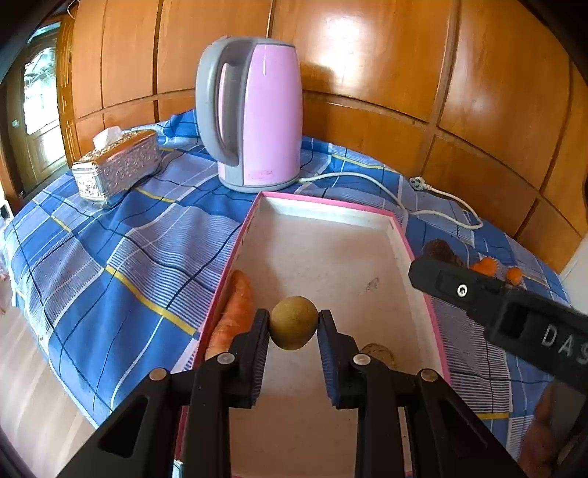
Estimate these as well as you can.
The distance between the lens and the spot at [223, 161] is 28.3 centimeters.
Depth-wise, of the spot at [215, 312] and the spot at [350, 184], the nearer is the spot at [215, 312].
The camera depth at the spot at [293, 223] is 29.0 centimeters.
